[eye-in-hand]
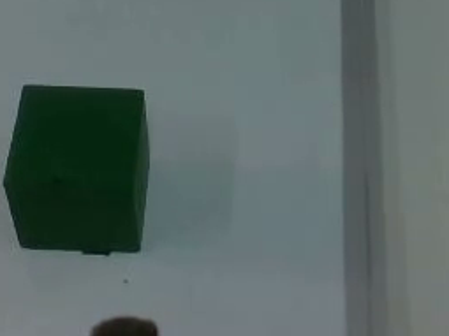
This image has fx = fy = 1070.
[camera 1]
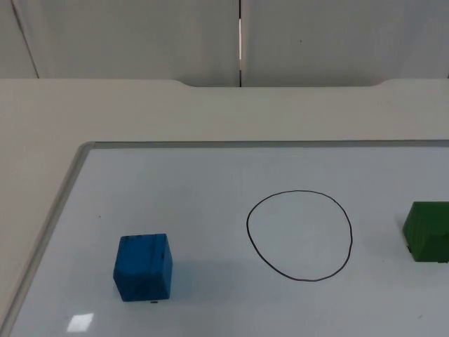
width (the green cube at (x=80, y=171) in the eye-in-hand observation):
57mm
